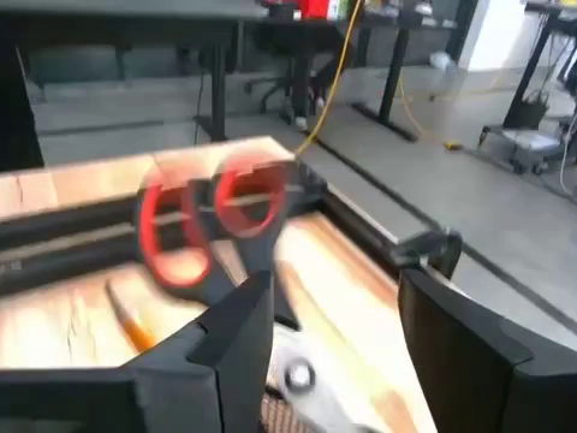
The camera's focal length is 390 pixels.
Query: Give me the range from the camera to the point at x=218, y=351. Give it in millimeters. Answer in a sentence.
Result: Along the camera's viewing axis, the point at x=218, y=351 is 63 millimeters out.
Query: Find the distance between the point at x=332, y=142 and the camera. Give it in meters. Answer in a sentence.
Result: The distance between the lens and the point at x=332, y=142 is 2.588 meters.
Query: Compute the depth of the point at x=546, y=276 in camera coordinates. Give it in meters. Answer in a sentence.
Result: The camera sees the point at x=546, y=276 at a depth of 1.676 meters.
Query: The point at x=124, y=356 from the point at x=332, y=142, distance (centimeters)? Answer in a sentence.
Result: In the real scene, the point at x=124, y=356 and the point at x=332, y=142 are separated by 243.8 centimeters, point to point.
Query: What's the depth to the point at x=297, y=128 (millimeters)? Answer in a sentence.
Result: The z-distance from the camera to the point at x=297, y=128 is 2716 millimeters.
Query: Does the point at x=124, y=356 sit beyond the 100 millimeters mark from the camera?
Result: yes
